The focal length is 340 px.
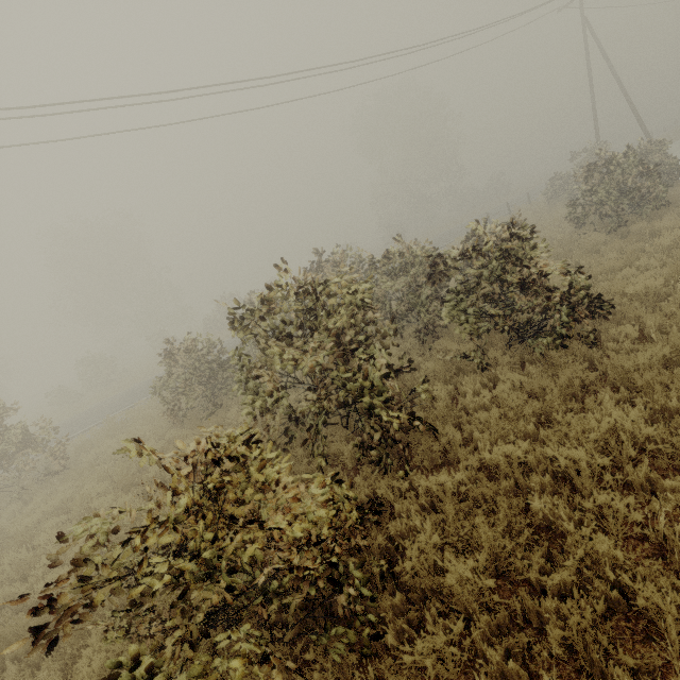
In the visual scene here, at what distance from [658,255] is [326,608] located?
11.3m

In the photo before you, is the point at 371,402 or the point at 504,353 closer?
the point at 371,402

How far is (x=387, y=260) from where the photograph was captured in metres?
10.7

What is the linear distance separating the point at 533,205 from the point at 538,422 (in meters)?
26.1

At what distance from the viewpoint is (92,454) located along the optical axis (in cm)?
1243

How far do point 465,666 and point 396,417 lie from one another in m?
2.77

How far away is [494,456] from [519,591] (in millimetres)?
1646

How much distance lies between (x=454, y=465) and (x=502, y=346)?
11.6 ft

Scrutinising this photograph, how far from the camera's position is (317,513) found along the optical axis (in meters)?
2.98

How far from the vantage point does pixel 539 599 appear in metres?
3.39

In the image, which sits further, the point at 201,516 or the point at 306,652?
the point at 306,652

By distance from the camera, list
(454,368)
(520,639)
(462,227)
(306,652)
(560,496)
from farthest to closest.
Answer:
(462,227) > (454,368) > (560,496) > (306,652) > (520,639)

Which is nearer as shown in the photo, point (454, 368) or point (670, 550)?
point (670, 550)

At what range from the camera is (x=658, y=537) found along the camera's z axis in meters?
3.40

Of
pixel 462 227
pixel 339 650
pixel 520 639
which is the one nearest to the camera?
pixel 520 639

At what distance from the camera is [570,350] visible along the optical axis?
635 cm

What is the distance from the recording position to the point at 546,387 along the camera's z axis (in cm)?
554

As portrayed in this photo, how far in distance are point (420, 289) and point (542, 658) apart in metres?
7.52

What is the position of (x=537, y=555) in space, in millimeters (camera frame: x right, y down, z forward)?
(2053, 2241, 3541)
